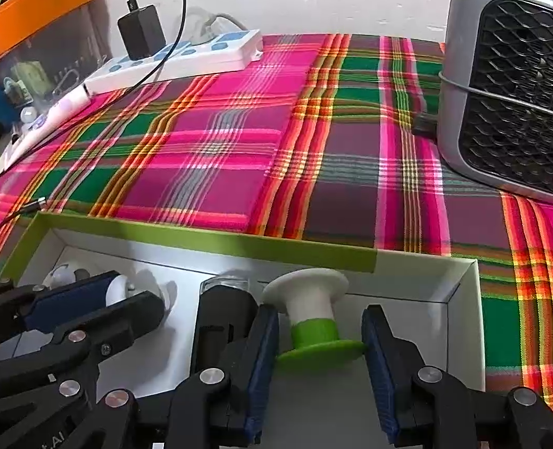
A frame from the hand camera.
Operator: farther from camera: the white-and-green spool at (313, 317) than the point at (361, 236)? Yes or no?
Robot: no
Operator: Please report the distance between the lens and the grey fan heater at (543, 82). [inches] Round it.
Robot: about 4 in
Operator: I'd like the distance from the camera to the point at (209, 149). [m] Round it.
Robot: about 0.23 m
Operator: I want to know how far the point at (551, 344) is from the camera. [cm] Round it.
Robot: about 10 cm
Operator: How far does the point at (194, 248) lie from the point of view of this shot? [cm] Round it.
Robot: about 14 cm
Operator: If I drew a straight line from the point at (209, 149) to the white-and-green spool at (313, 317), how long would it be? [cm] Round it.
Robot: about 16 cm
